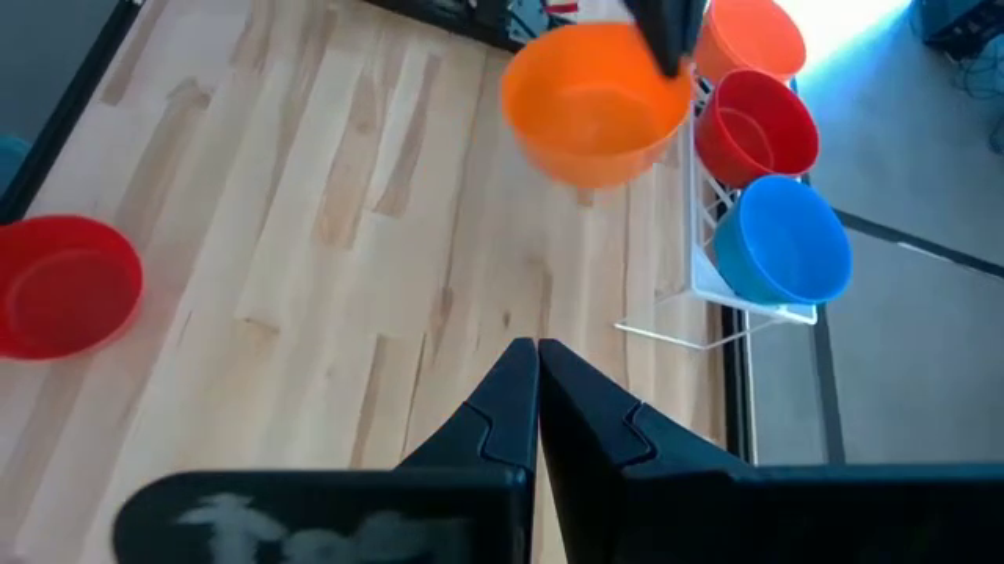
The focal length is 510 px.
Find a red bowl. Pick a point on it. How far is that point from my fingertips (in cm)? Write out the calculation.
Where the fingertips would meet: pixel (549, 366), depth ~ 10.9 cm
Red bowl: pixel (71, 268), depth ~ 43.5 cm
Forward = object depth - fingertip depth = 43.5 - 10.9 = 32.6 cm
Right of the fingertips ~ -37.9 cm
Down from the fingertips ~ -2.8 cm
Straight-line distance = sqrt(forward**2 + right**2 + down**2) = sqrt(32.6**2 + (-37.9)**2 + (-2.8)**2) = 50.1 cm
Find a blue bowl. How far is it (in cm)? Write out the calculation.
Pixel: (782, 248)
Edges: (714, 239), (846, 239)
Size in the image = 846 - 714 = 132 px
Physical size ~ 12.2 cm
Distance = focal length * physical size / size in the image = 510 * 12.2 / 132 = 47.1 cm
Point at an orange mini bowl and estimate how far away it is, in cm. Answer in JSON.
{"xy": [593, 108], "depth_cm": 36.4}
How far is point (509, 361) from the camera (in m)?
0.093
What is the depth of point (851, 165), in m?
2.268
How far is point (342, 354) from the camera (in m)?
0.483
